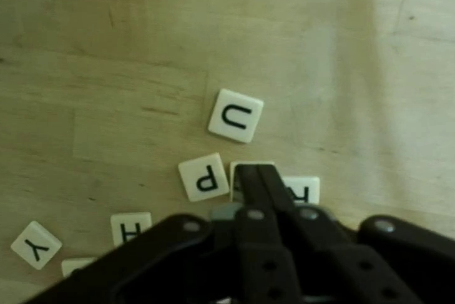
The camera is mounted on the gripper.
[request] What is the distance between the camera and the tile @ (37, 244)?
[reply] The tile @ (37, 244) sits about 219 millimetres away.
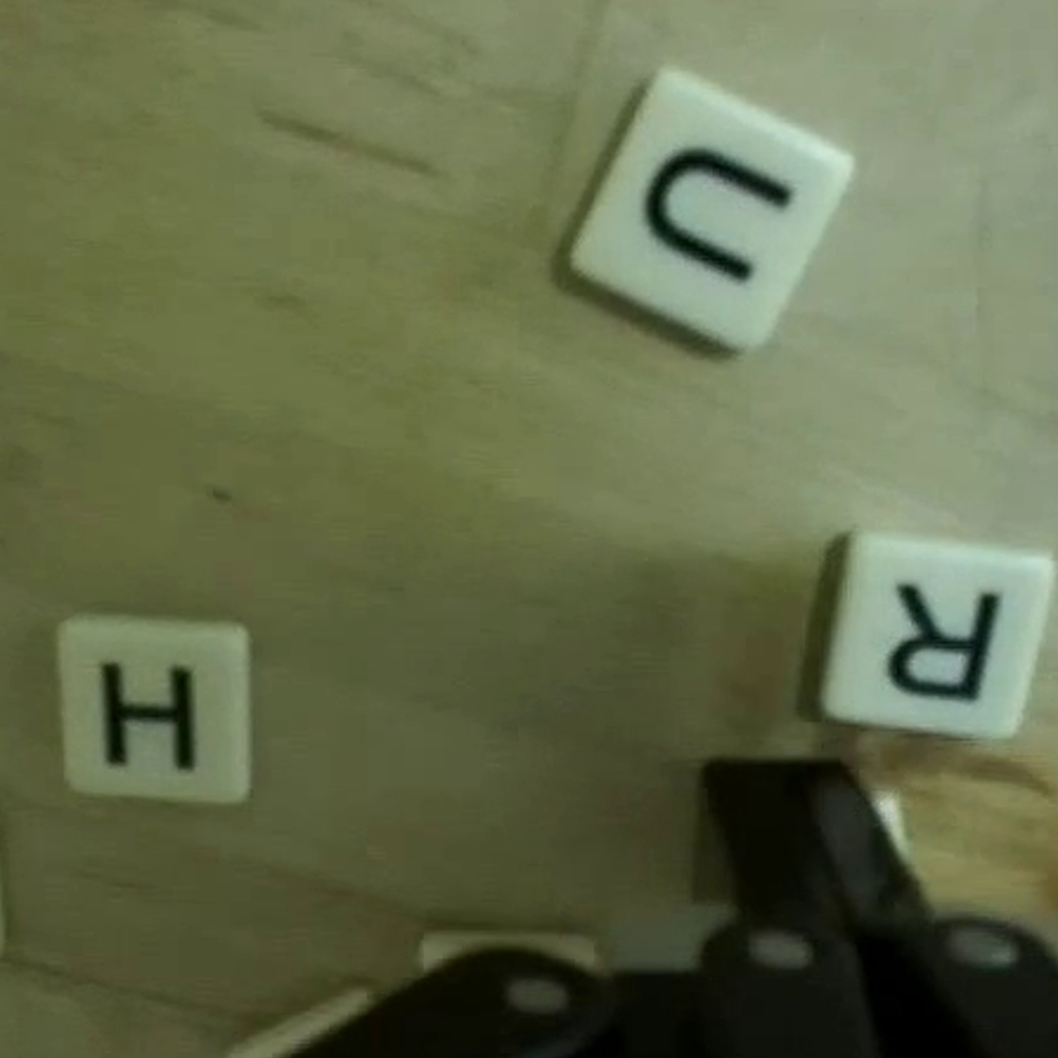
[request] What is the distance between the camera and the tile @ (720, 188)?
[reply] The tile @ (720, 188) sits about 148 millimetres away.
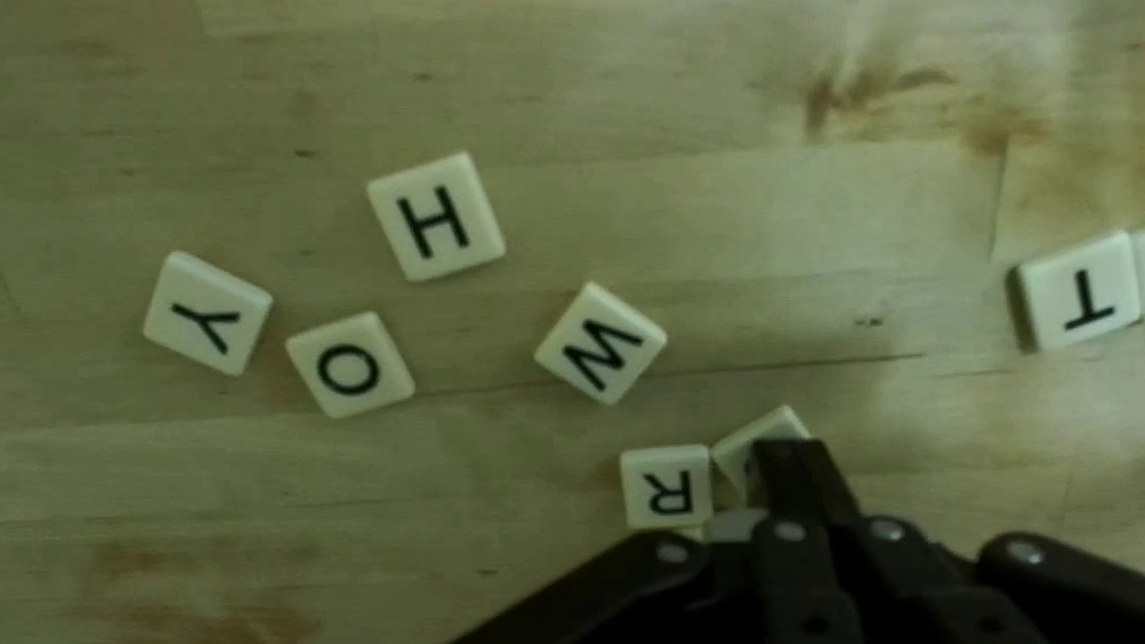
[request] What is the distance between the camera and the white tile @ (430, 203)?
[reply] The white tile @ (430, 203) sits about 143 millimetres away.
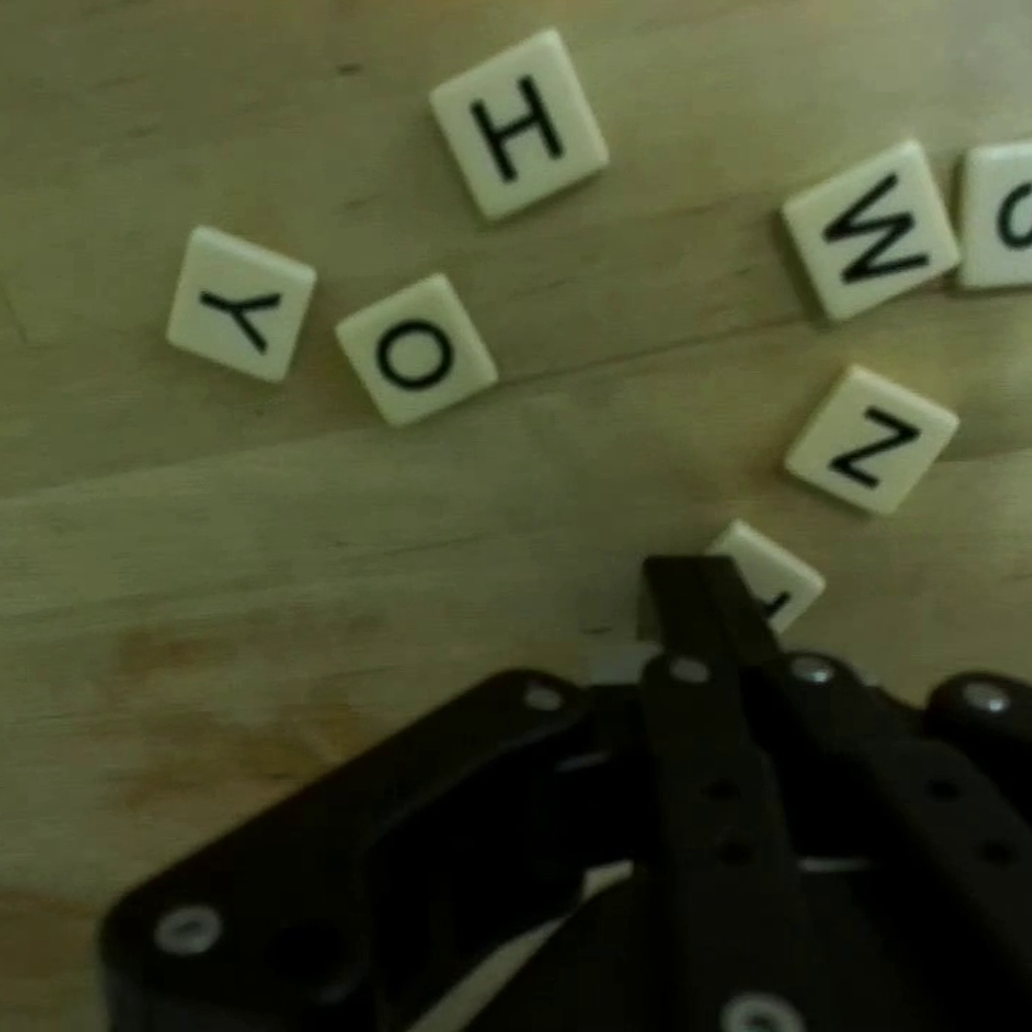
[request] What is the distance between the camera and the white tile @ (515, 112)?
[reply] The white tile @ (515, 112) sits about 139 millimetres away.
